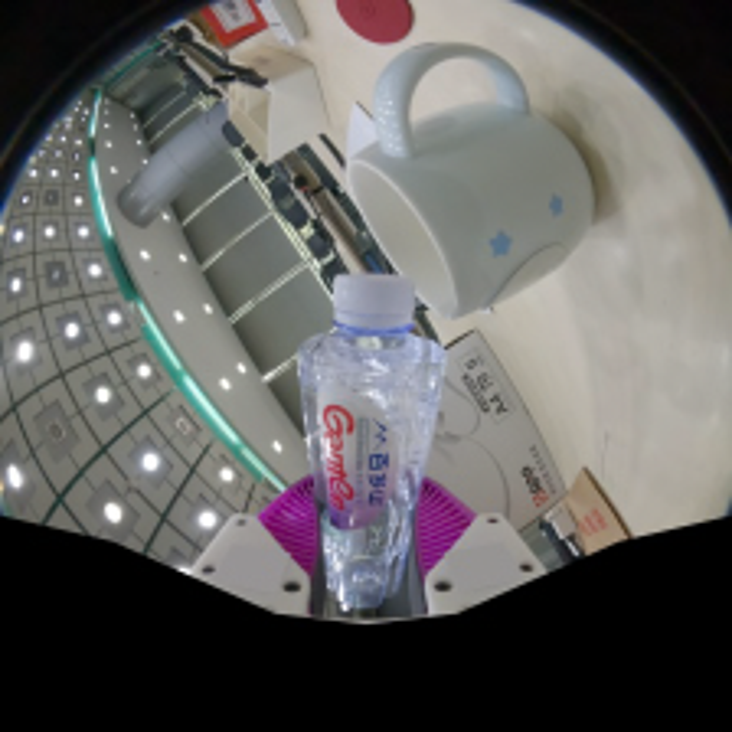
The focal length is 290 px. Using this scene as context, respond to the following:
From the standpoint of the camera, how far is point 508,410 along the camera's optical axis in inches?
14.52

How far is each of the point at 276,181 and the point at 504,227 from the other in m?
5.708

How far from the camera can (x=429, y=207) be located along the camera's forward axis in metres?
0.072

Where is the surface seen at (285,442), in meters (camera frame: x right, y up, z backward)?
(-1.374, -1.314, -4.539)

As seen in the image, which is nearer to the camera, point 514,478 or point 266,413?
point 514,478

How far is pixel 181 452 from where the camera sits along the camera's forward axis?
2.281 metres

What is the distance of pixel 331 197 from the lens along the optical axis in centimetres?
146.4

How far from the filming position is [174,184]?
2974 mm

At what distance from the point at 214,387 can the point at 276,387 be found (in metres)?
1.795

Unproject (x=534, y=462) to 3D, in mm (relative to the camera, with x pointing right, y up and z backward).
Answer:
(247, -145, -352)

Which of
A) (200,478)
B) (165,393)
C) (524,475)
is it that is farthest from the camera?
(165,393)

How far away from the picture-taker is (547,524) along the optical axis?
423 mm

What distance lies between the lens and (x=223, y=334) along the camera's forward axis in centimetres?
461.1

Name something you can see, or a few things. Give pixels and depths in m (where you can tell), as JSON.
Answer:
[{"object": "red-and-white label", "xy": [370, 416]}, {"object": "bottle", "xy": [370, 442]}, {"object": "white cap", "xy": [377, 302]}, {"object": "white kettle", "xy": [468, 174], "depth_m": 0.070}]

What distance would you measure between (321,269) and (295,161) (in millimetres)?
3310

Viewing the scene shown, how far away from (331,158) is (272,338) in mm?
4993

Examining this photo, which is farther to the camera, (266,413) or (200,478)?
(266,413)

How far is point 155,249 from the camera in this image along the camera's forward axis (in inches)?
136.45
